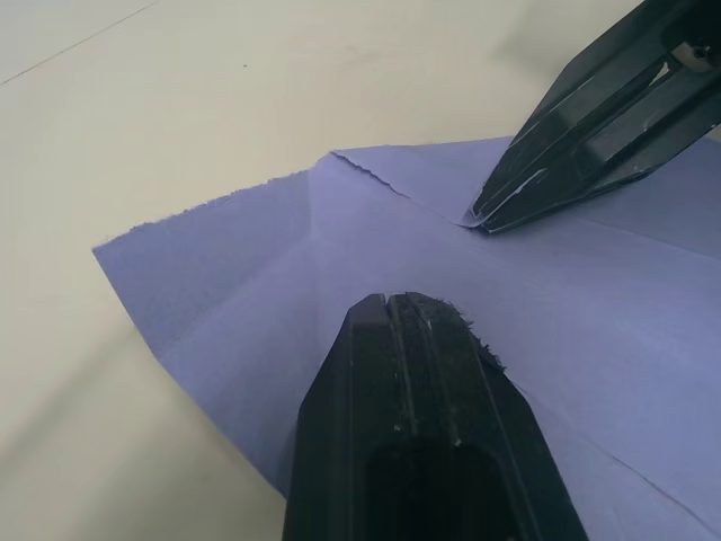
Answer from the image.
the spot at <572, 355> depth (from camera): 0.093 m
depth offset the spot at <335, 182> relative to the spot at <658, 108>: 0.027 m
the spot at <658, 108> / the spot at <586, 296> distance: 0.041 m
